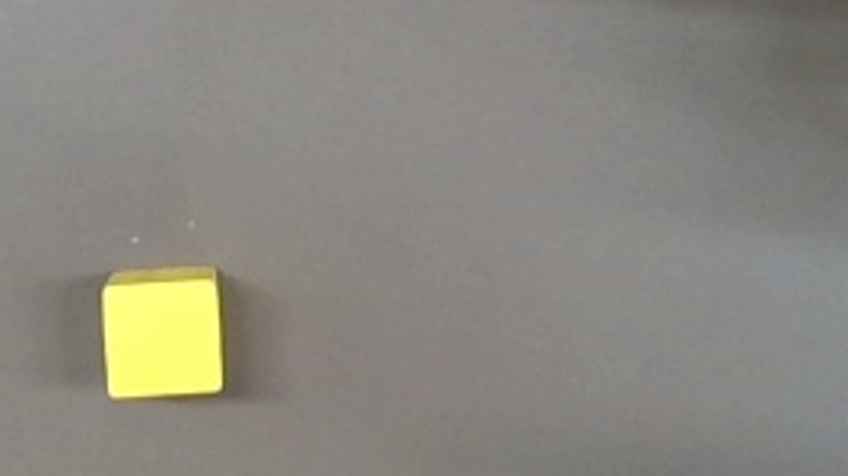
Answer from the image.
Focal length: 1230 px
<question>How wide must the gripper open to fit around the yellow block at [160, 315]? Round it. Say it as you would aloud.</question>
<answer>Two inches.</answer>
<question>What's the range from the camera to the yellow block at [160, 315]? Round it. Say it as you would aloud.</question>
<answer>Twenty-one inches.</answer>
